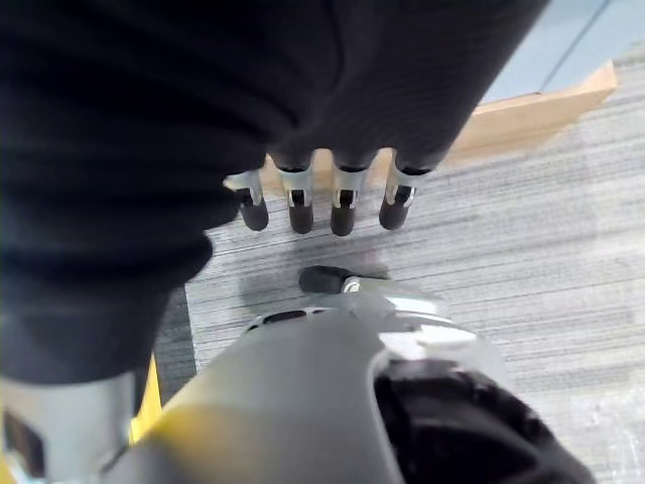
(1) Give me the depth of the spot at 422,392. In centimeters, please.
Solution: 8.4 centimetres
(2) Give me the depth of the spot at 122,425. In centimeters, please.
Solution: 10.4 centimetres
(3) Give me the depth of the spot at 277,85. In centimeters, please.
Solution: 6.5 centimetres
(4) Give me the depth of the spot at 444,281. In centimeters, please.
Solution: 58.5 centimetres
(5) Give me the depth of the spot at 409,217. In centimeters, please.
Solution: 60.1 centimetres
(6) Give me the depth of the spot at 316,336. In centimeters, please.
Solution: 10.8 centimetres
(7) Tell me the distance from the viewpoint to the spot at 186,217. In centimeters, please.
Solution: 6.7 centimetres
